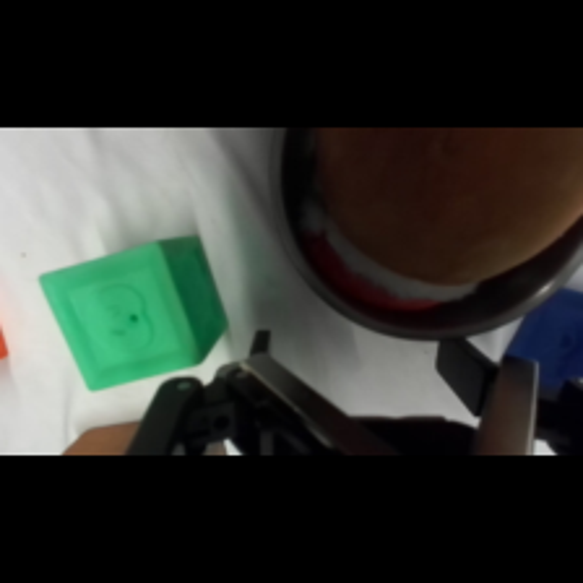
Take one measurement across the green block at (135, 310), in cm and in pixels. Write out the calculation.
Actual size ≈ 5.5 cm
Opposite edges: (119, 254), (153, 374)
Size in the image = √((153 − 119)² + (374 − 254)²) = 125 px
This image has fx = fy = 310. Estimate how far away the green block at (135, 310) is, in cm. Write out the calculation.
Depth = focal length × actual size ÷ size in the image = 310 × 5.5 ÷ 125 = 13.6 cm
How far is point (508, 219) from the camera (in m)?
0.10
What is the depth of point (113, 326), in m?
0.14
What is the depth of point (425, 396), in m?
0.19
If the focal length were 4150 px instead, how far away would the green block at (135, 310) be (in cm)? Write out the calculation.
Depth = focal length × actual size ÷ size in the image = 4150 × 5.5 ÷ 125 = 182.6 cm
